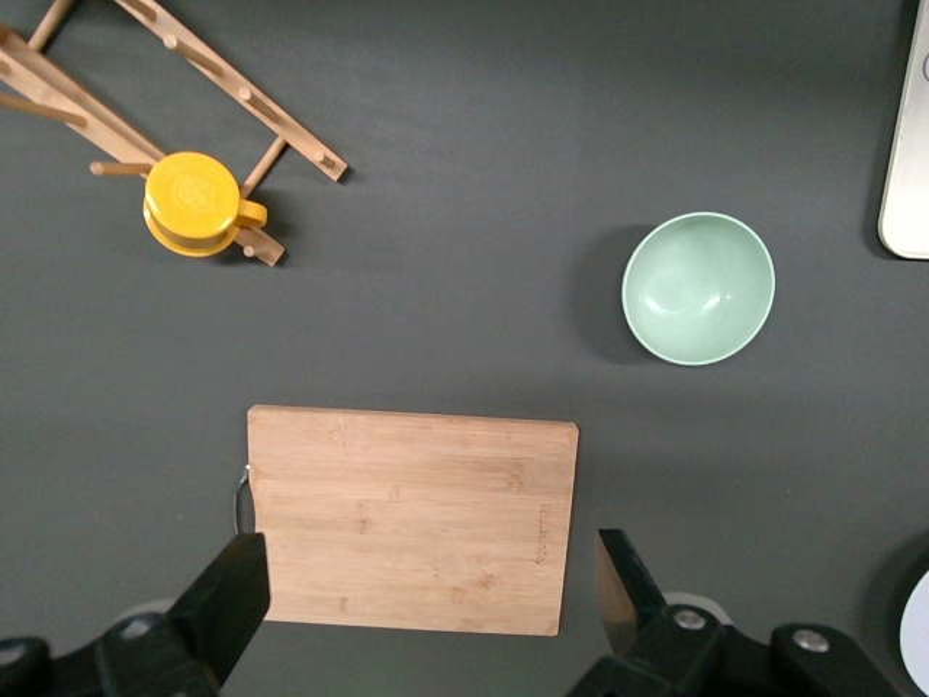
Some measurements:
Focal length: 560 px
Is the gripper going to be short of the cutting board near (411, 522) even after moving 300 mm in the direction it points? Yep
How big is the sideways gap from the hand to the cutting board, and which way (millimeters)? Reply in plain English. 50 mm left to line up with the cutting board.
